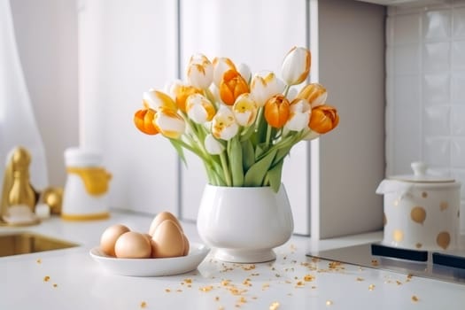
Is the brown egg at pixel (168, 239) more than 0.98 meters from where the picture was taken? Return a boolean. true
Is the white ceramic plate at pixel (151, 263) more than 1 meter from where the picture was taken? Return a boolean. true
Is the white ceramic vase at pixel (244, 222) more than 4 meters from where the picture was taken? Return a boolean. false
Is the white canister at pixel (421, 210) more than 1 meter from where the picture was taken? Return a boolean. true
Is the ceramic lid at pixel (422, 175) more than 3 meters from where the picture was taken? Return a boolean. false
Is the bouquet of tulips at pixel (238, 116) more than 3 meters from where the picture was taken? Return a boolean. false
